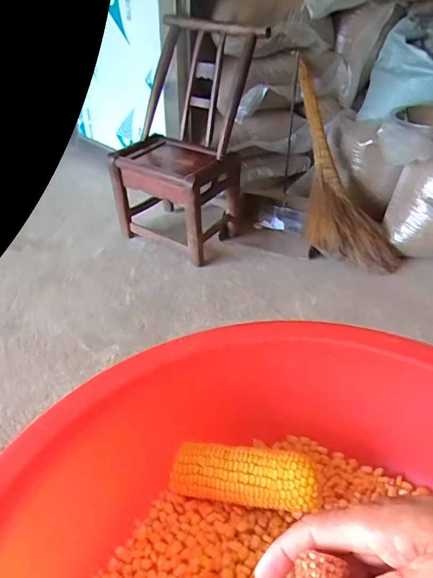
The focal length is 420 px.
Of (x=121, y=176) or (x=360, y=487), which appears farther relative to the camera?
(x=121, y=176)

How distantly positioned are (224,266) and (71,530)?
1018 millimetres

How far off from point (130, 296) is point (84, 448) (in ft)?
2.80

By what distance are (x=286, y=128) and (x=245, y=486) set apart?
1.49 meters

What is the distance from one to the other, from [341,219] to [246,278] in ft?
1.18

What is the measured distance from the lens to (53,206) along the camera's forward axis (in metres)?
1.63

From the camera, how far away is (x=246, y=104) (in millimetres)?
1437

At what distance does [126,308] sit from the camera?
1.18 m

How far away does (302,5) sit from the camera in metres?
1.31

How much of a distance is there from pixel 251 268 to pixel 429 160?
0.62m

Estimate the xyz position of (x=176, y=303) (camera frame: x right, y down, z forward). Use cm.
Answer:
(-11.6, 4.2, 122.6)

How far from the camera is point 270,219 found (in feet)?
5.00

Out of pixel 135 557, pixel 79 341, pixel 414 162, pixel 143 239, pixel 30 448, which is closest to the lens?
pixel 30 448

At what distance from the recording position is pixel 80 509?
38.2cm

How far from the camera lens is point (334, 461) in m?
0.46

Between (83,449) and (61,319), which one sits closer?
(83,449)

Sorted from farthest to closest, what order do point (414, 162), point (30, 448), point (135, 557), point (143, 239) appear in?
point (143, 239) > point (414, 162) > point (135, 557) > point (30, 448)

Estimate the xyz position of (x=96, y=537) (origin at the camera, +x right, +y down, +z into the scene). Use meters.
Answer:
(-0.112, 0.230, 0.393)

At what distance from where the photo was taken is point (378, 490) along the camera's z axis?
0.43 m

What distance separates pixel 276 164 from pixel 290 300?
740mm

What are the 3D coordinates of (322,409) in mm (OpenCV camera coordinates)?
(112, 128, 449)

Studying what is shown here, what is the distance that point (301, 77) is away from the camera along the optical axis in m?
1.44

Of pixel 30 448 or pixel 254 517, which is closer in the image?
pixel 30 448
